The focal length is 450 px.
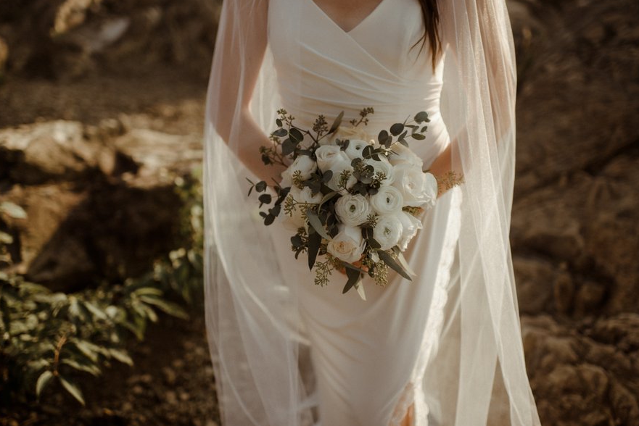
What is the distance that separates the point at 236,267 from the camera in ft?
6.60

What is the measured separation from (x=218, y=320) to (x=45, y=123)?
2.38m

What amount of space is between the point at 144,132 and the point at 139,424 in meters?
2.37

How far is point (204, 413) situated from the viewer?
2.55 meters

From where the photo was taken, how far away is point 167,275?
9.43 feet

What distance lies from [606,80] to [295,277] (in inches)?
122

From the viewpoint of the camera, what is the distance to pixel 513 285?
1705 millimetres

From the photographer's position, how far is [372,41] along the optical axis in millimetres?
1607

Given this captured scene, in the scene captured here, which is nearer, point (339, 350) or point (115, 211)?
point (339, 350)

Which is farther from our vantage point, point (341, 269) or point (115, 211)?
point (115, 211)

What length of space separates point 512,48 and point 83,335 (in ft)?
7.98

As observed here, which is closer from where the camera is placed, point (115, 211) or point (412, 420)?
point (412, 420)

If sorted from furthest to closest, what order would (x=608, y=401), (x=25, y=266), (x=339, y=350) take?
(x=25, y=266) > (x=608, y=401) > (x=339, y=350)

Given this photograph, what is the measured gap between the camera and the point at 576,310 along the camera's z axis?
2740mm

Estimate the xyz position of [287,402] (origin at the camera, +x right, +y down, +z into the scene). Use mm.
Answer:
(-132, 783, 1883)

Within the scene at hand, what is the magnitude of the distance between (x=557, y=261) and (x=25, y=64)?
5466 millimetres

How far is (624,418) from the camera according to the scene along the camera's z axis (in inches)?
84.2

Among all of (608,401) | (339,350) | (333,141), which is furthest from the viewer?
(608,401)

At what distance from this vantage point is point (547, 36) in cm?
469

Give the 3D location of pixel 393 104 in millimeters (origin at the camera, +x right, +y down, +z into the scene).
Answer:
(277, -406, 1680)

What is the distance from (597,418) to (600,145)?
6.49ft

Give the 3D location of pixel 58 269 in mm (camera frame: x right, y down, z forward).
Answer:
(-1628, 354, 2822)

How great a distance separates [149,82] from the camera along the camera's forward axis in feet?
17.7
